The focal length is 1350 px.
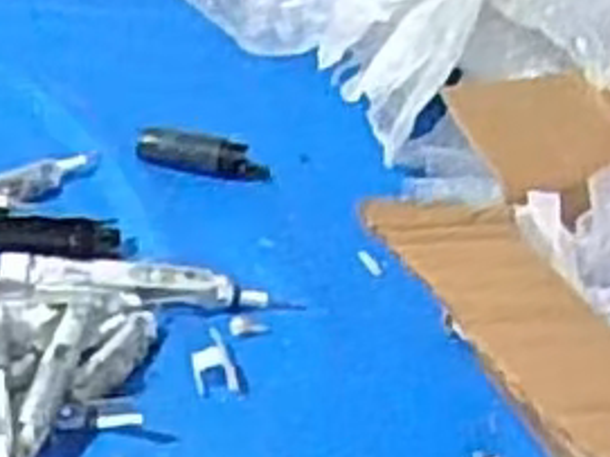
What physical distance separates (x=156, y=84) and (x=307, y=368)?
1.031 ft

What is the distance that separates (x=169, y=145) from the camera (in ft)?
2.778

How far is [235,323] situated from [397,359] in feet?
0.285

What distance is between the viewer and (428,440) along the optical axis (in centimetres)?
66.8

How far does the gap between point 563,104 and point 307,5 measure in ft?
0.787

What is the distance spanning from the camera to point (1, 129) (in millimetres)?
893

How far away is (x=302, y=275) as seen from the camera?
769mm

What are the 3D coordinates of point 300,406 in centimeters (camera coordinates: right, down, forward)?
(-0.2, 9.0, 68.1)

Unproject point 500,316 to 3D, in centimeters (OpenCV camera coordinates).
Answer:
(8.0, 3.7, 57.1)

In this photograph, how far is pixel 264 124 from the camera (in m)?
0.903

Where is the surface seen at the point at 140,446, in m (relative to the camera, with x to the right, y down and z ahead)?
(-0.078, 0.104, 0.637)

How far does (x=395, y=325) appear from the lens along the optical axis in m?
0.738

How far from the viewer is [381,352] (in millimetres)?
720

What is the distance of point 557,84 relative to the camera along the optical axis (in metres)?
0.808

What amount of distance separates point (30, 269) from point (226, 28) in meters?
0.334

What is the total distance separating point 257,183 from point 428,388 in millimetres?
205

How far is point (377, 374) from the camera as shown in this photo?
0.706 metres
